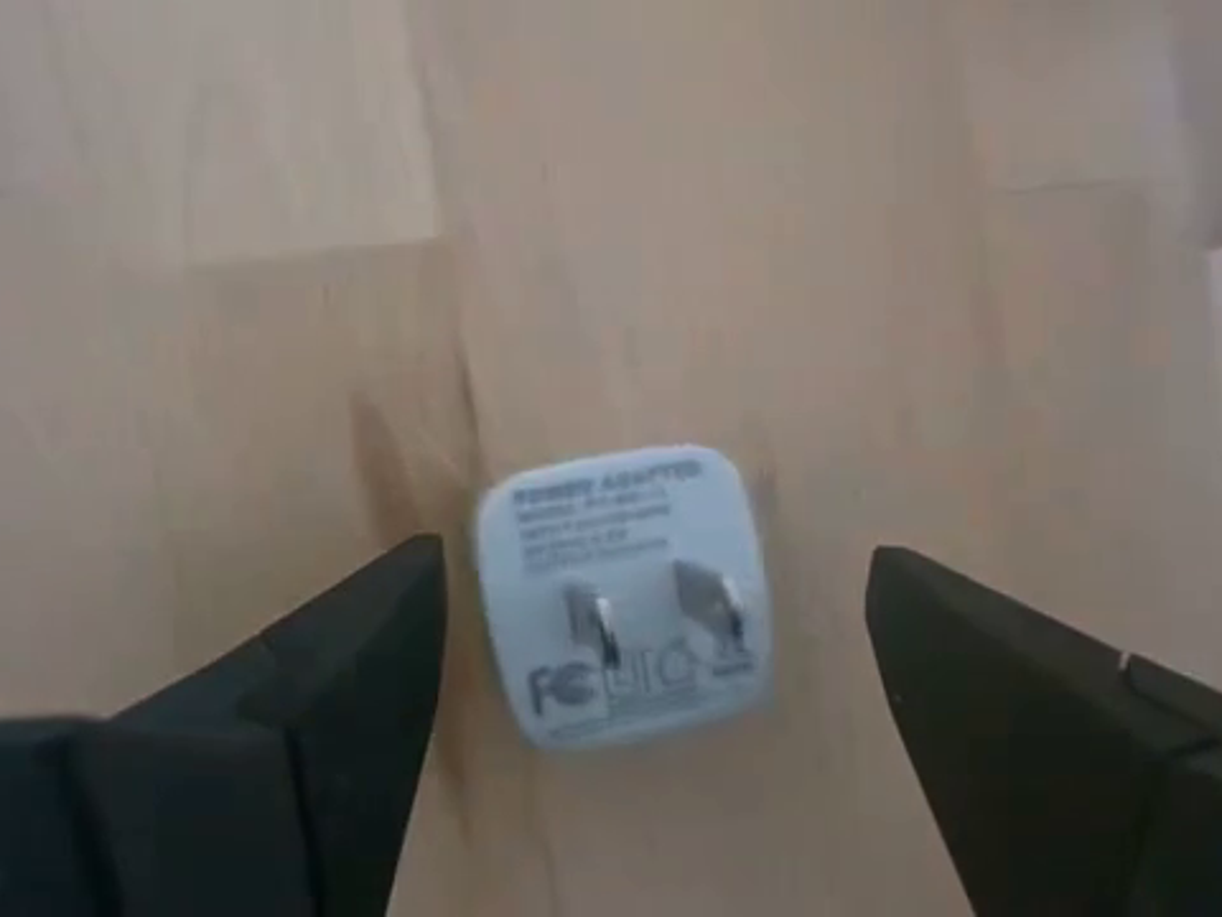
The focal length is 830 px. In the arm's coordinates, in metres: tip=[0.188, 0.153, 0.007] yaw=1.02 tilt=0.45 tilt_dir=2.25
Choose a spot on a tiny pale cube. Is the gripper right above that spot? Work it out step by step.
Tiny pale cube: at (619, 592)
Where the gripper would land: (680, 598)
Gap right in the image ≈ -0.012 m
Gap up in the image ≈ 0.002 m
Image right, in the arm's axes = (cos(yaw), sin(yaw)) = (cos(1.02), sin(1.02)) = (0.523, 0.852)
Image up, in the arm's axes = (-sin(yaw), cos(yaw)) = (-0.852, 0.523)
Move = gap right · image right + gap up · image up = -0.012 · (0.523, 0.852) + 0.002 · (-0.852, 0.523) = (-0.008, -0.009) m
Goal = tip + move = (0.188, 0.153) + (-0.008, -0.009) = (0.180, 0.144) m
Length of the move = √((-0.008)² + (-0.009)²) = 0.012 m
Lined up (within 0.02 m)? 0.012 < 0.02, so yes
